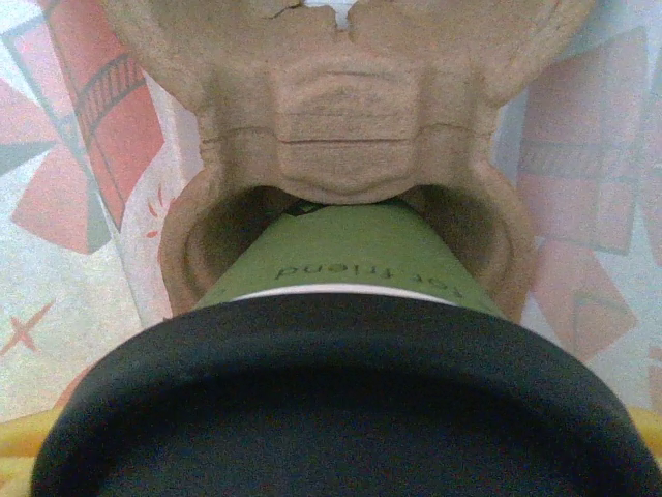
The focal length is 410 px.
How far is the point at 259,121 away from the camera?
107 millimetres

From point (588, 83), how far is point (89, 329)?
0.215 m

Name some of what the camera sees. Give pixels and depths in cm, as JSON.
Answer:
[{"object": "pulp carrier", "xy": [341, 114], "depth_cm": 10.3}, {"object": "black lid", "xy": [341, 393], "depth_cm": 5.2}]

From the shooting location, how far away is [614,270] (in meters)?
0.162

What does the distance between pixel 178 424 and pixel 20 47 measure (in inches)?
5.25

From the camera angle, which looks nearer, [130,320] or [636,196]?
[636,196]

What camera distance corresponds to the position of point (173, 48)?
0.099 m

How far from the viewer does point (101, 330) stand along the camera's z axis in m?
0.178

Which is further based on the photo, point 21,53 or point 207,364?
point 21,53

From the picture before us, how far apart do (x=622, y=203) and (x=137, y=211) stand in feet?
0.588

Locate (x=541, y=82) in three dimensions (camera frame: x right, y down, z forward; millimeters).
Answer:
(66, -54, 127)

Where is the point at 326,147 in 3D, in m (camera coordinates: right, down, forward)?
(-0.002, -0.028, 0.107)

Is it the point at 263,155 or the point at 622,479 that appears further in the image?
the point at 263,155

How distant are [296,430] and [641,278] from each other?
0.567 feet

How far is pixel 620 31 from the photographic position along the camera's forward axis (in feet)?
0.392

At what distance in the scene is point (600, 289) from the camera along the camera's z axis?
6.53 inches

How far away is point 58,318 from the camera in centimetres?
17.6

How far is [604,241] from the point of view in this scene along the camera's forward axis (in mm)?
155
